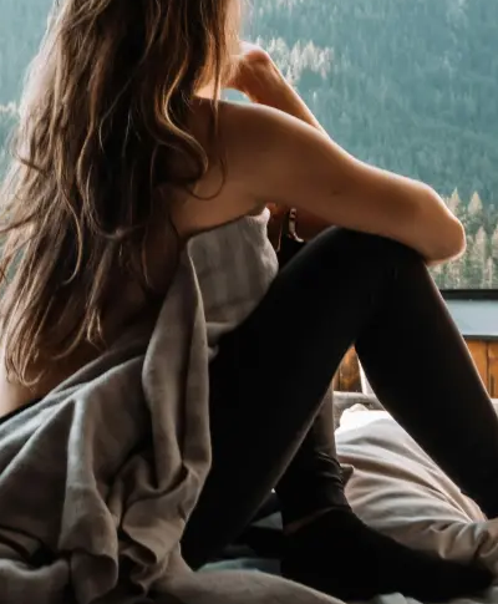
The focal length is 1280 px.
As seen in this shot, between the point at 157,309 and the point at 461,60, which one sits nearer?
the point at 157,309

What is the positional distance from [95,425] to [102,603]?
0.21 m

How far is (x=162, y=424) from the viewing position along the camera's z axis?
1.51 meters

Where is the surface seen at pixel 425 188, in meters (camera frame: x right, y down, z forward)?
(0.23, -0.15, 1.71)

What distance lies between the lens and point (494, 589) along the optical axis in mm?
1647

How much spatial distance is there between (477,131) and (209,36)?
3217mm

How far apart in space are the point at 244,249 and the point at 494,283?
3087 mm

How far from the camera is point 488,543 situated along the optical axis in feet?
5.64

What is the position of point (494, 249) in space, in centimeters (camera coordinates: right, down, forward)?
(90, -19, 471)

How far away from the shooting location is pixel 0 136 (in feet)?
15.4

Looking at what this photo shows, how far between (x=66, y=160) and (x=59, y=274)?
0.50 feet

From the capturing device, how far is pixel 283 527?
1768 millimetres

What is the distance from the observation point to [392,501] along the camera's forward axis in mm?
1872

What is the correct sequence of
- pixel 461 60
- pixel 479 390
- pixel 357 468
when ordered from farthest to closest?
pixel 461 60
pixel 357 468
pixel 479 390

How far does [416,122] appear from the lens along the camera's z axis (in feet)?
15.6

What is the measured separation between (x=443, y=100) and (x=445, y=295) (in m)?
0.75

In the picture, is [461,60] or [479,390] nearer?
[479,390]

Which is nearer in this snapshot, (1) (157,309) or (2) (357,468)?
(1) (157,309)

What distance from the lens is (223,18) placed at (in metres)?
1.71

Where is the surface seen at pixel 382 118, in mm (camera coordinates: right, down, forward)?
(496, -680, 4748)

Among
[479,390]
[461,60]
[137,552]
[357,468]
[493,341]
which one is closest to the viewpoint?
[137,552]

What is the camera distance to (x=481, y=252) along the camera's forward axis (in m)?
4.70

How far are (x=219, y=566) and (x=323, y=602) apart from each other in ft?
1.46
